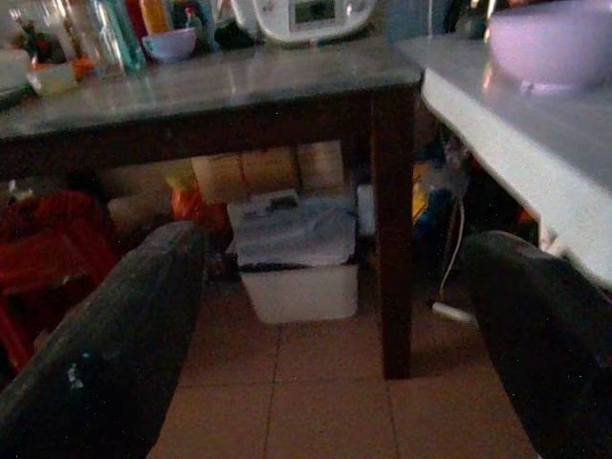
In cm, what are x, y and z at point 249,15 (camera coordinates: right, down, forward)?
(-15.3, -56.9, 104.3)

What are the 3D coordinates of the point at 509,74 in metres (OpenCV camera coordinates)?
(0.194, -0.144, 0.365)

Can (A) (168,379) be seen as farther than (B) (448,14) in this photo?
No

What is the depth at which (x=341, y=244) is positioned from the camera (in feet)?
3.305

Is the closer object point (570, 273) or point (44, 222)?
point (570, 273)

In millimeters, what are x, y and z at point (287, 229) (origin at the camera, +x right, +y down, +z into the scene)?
(-51, 10, 1070)

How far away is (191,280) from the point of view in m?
0.084

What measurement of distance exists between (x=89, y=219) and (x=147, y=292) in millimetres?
966

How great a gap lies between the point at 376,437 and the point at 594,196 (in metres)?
0.789

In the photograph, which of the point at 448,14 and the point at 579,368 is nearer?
the point at 579,368

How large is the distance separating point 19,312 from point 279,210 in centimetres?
68.6

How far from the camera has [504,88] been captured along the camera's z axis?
362mm

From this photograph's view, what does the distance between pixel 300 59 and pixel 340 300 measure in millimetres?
643

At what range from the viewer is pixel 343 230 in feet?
3.476

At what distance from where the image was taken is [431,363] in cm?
95.1

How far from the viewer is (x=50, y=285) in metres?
0.877

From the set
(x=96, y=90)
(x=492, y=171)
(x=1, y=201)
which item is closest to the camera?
(x=492, y=171)

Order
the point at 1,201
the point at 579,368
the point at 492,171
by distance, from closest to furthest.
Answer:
the point at 579,368 → the point at 492,171 → the point at 1,201

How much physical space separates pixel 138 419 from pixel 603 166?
0.249 metres

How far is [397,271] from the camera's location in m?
0.754

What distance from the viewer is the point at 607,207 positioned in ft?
0.612

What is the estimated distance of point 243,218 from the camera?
1.174 m

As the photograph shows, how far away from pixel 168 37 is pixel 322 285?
2.465 ft
